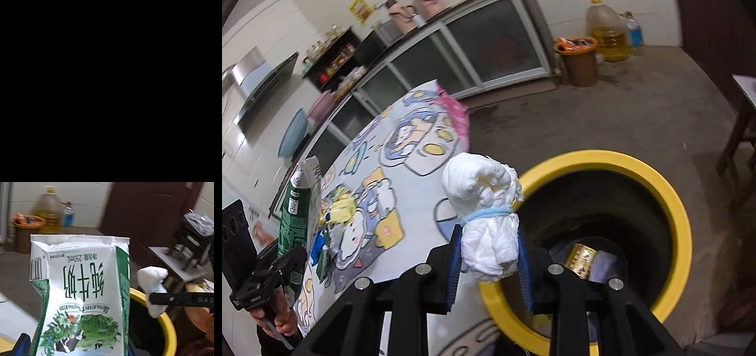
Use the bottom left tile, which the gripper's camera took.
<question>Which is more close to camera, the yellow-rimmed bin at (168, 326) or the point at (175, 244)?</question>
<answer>The yellow-rimmed bin at (168, 326).</answer>
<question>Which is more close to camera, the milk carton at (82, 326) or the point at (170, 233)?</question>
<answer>The milk carton at (82, 326).</answer>
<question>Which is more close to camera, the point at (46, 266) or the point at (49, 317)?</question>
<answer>The point at (49, 317).</answer>
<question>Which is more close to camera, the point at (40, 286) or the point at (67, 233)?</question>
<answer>The point at (40, 286).</answer>
